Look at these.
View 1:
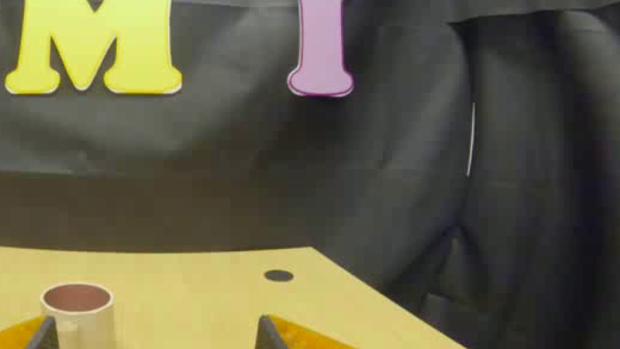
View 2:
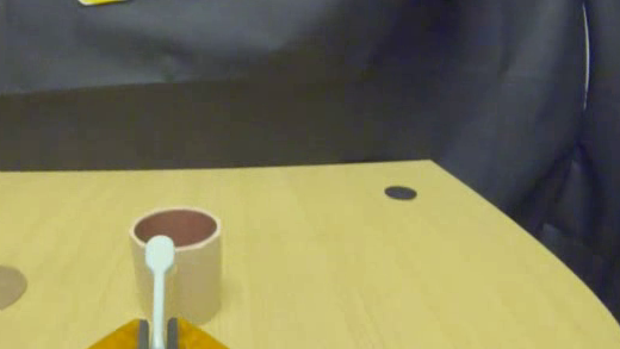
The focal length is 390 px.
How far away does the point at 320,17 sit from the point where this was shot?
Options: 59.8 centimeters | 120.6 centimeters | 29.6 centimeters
59.8 centimeters
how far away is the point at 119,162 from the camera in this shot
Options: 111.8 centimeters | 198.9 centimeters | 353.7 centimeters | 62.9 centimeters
62.9 centimeters
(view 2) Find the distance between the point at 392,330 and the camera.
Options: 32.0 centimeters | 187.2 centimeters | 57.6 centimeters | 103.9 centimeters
32.0 centimeters
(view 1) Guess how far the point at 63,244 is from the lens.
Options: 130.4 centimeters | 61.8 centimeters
61.8 centimeters
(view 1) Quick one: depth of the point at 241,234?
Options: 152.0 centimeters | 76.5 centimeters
76.5 centimeters
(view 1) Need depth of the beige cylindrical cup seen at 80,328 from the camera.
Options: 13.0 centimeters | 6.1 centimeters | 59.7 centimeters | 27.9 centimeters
27.9 centimeters
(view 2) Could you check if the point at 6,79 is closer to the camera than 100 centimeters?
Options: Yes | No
Yes
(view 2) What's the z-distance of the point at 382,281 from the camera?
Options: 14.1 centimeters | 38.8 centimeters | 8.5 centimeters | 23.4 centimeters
38.8 centimeters
